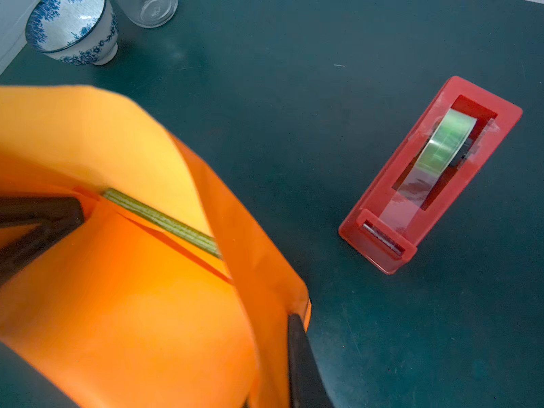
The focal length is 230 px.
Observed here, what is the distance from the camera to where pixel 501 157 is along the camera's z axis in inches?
8.38

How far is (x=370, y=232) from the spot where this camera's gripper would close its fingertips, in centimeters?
10.1

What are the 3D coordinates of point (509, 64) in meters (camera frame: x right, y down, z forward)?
(0.264, -0.145, 0.233)

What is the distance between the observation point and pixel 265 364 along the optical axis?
0.071 m

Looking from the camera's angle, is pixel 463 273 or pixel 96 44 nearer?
pixel 463 273

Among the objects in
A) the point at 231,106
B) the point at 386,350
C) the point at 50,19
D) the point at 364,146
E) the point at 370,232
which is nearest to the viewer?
the point at 370,232

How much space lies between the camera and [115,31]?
327 mm

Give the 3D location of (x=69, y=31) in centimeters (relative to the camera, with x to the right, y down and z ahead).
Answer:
(-29.8, -23.9, 35.0)

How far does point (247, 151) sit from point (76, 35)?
0.327m

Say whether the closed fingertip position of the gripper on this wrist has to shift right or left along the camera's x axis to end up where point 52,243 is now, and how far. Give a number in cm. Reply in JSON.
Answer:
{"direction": "left", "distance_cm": 10.8}

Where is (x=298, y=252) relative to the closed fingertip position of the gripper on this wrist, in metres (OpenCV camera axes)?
(0.023, -0.002, 0.138)

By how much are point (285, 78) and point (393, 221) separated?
0.217 meters

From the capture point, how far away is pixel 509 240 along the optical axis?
196mm

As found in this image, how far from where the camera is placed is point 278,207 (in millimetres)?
250

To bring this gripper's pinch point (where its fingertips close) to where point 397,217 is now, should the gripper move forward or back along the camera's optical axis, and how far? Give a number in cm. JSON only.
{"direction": "forward", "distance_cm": 6.6}

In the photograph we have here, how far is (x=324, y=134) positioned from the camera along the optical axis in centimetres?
25.9

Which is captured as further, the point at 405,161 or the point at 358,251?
the point at 358,251

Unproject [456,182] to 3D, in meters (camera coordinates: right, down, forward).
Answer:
(0.138, -0.015, 0.163)

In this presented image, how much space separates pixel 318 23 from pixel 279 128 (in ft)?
0.512

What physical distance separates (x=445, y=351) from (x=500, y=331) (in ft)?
0.156

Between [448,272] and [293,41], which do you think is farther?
[293,41]

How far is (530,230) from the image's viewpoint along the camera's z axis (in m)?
0.194

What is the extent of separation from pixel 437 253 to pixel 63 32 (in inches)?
21.80

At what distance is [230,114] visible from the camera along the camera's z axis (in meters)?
0.292

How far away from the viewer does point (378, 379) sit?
194 mm

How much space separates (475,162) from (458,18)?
0.732 ft

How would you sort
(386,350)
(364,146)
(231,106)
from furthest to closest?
(231,106) > (364,146) > (386,350)
